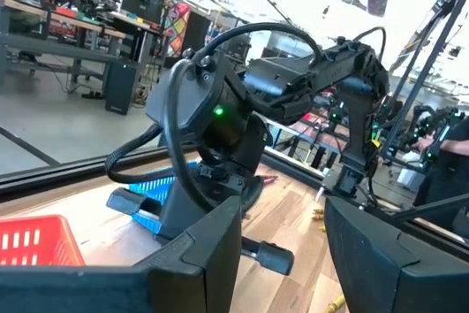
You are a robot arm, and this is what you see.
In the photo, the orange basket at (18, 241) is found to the left of the gripper.
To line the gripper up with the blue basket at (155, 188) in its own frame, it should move 163 millimeters left and 120 millimeters down.
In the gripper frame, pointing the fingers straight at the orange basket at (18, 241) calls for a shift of 219 millimeters left and 92 millimeters down.
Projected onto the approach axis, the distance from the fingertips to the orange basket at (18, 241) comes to 108 millimeters.
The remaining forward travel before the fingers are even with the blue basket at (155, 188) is 273 millimeters.
